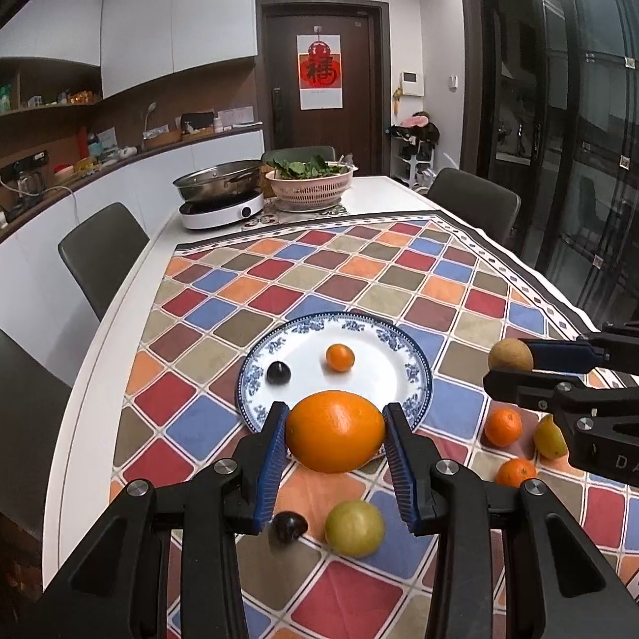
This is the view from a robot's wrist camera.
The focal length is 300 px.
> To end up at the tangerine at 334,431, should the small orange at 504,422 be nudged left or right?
left
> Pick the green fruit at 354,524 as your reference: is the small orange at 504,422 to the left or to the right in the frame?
right
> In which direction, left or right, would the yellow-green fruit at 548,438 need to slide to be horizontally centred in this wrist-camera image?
left
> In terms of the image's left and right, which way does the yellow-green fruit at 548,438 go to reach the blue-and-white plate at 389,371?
left
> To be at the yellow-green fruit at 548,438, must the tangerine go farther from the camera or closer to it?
farther
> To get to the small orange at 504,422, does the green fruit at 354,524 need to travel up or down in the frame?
up
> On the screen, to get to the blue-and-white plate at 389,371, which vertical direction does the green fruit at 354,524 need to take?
up
